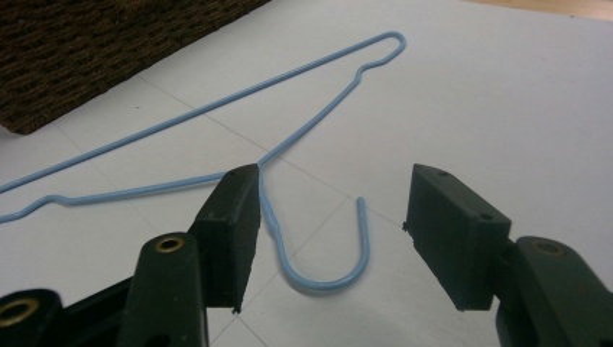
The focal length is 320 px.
Tell me: pixel 130,136 or pixel 299,155, which is nearer the camera?

pixel 299,155

What depth would a depth sensor at the camera report for pixel 214,146? Round it. Write numbers in words.

twenty-four centimetres

If I'm looking through this camera, how far away is pixel 49,45? Round it. Write numbers in words.

twenty-eight centimetres

Would you say pixel 594,93 lies more than 9 centimetres from where the camera is?

yes

Guess how far pixel 177,32 is from the lens. Round it. Write numbers in words.

thirty-six centimetres

Say whether pixel 127,139 is located less than 10 centimetres from the camera that shot this.

no

